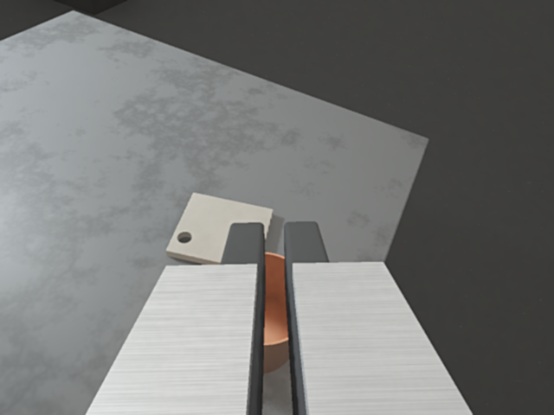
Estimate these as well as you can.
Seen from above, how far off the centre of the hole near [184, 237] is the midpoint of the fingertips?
213 mm.
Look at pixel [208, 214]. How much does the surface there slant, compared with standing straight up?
90 degrees.
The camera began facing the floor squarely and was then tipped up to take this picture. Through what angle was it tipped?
41 degrees.
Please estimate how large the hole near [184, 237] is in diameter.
18 mm.
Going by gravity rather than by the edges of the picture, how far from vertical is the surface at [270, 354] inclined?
2 degrees.
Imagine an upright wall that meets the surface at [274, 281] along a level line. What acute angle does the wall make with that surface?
2 degrees.
